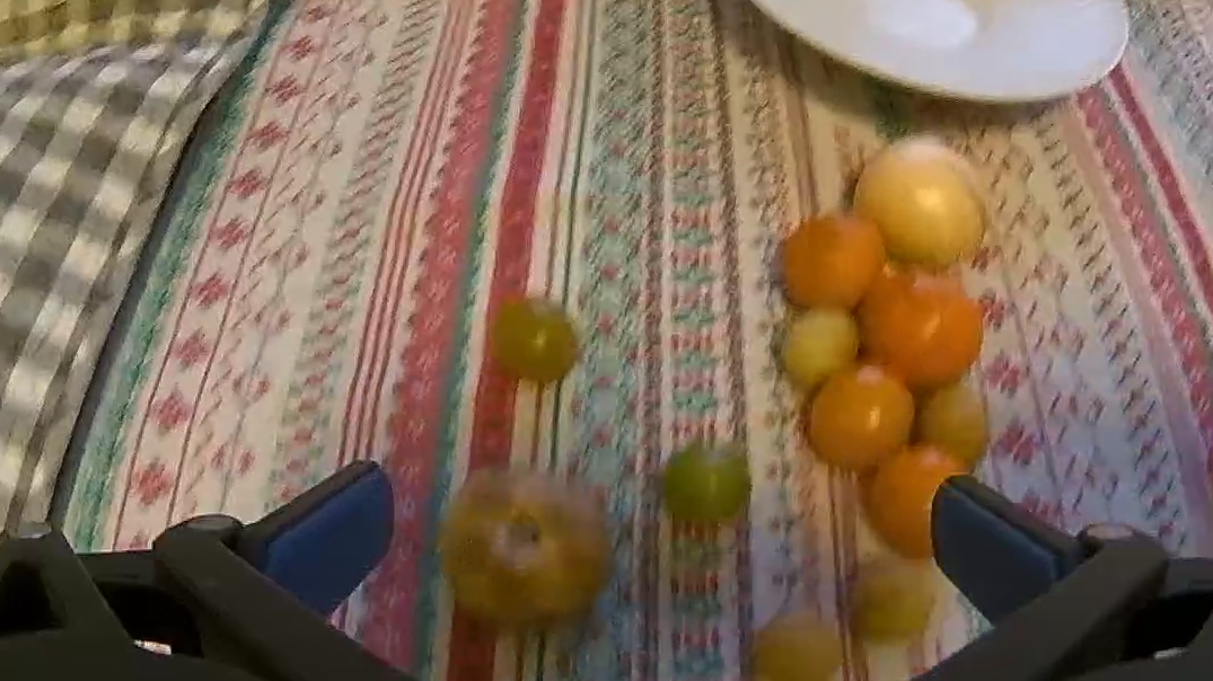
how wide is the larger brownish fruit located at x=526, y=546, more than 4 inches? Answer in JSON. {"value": false}
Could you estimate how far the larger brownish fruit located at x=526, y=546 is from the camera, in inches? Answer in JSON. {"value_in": 8.2}
